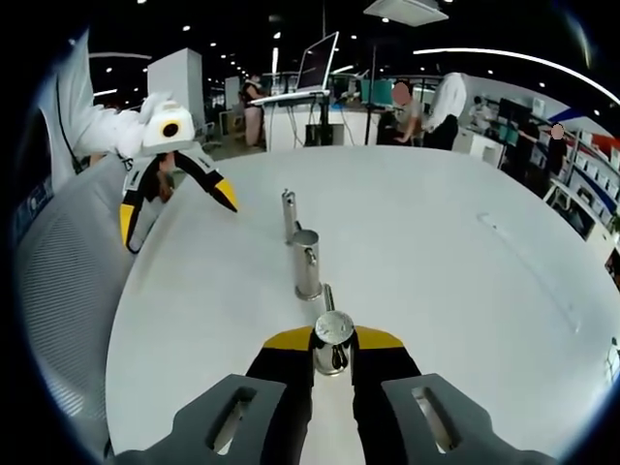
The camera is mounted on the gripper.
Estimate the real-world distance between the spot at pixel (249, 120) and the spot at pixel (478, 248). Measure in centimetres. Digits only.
362.0
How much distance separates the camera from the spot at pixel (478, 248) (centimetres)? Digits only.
23.2
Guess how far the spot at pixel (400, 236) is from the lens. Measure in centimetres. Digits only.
25.0
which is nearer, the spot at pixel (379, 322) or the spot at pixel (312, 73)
spot at pixel (379, 322)
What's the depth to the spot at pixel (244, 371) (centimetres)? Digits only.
12.3
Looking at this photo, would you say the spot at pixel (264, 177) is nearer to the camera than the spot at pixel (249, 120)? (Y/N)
Y
